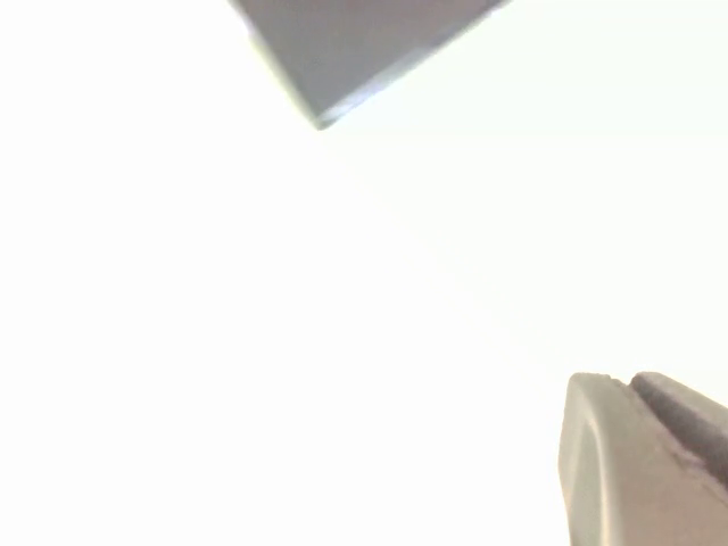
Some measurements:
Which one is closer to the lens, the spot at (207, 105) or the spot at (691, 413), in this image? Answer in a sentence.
Depth-wise, of the spot at (207, 105) and the spot at (691, 413), the nearer is the spot at (691, 413).
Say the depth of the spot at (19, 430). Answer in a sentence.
Seen from the camera, the spot at (19, 430) lies at a depth of 0.208 m.
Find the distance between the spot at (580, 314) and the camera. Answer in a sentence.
The estimated depth of the spot at (580, 314) from the camera is 0.208 m.
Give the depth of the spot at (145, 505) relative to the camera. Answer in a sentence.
The distance between the lens and the spot at (145, 505) is 0.212 m.
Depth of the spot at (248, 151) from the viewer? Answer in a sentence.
The photo places the spot at (248, 151) at a depth of 0.197 m.
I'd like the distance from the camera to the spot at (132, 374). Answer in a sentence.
Along the camera's viewing axis, the spot at (132, 374) is 0.206 m out.
